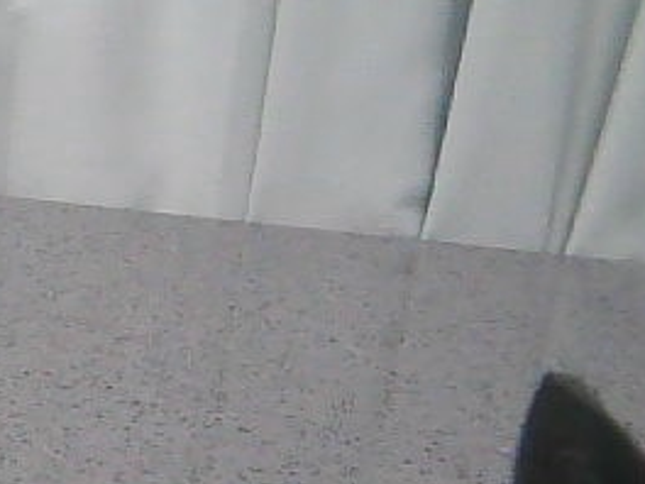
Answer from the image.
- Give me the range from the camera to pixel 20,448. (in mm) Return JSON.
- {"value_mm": 500}
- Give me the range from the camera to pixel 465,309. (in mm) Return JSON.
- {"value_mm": 711}
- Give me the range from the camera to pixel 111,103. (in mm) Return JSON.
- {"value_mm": 757}
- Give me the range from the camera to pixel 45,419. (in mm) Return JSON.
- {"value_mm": 526}
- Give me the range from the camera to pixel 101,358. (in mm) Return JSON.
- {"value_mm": 586}
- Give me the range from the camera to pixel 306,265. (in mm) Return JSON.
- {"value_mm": 736}
